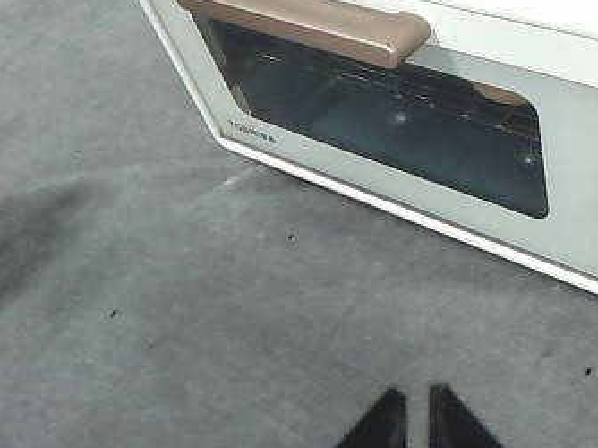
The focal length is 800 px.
Tell me the distance from the viewpoint to the surface at (265,45).
a: 0.97 m b: 0.68 m c: 0.33 m d: 0.47 m
-> d
Can you tell if the surface at (158,163) is closer to the camera than the surface at (51,95)?
a: No b: Yes
-> b
What distance separates the surface at (18,405) from the surface at (265,45)?
a: 0.41 m b: 0.63 m c: 0.17 m d: 0.26 m
-> d
How distant is the surface at (83,373) from the surface at (190,223)?
a: 0.12 m b: 0.06 m c: 0.25 m
-> a
Does the gap between the lens and the surface at (190,223) exceed 1 m?
a: Yes b: No
-> b
